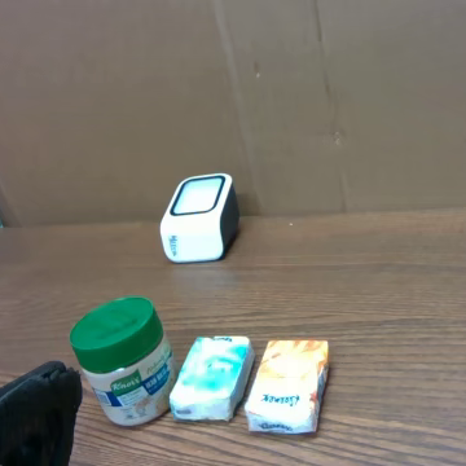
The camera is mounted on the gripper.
**Question:** Does a rightward nudge carry the jar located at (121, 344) toward the centre or away from the centre of the image?
**Answer:** toward the centre

**Question:** If I draw an arrow from the gripper to the white-and-teal tissue pack, does it point right or left?
**Answer:** left

**Question:** Making a two-panel strip of the jar and the white-and-teal tissue pack arranged as they are in the photo, which panel goes on the right, the white-and-teal tissue pack or the jar?
**Answer:** the white-and-teal tissue pack

